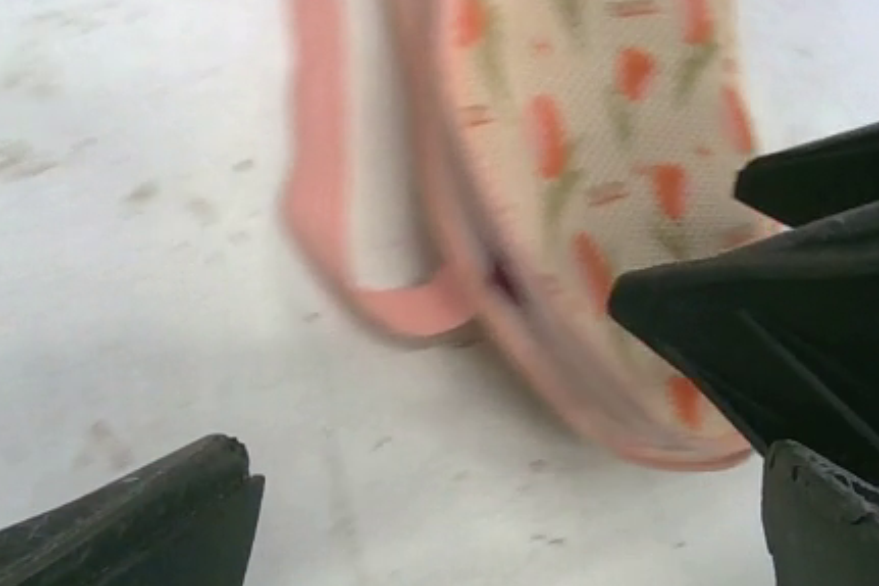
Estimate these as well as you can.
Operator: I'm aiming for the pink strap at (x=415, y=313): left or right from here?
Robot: left
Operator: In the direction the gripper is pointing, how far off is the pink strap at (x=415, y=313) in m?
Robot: 0.115
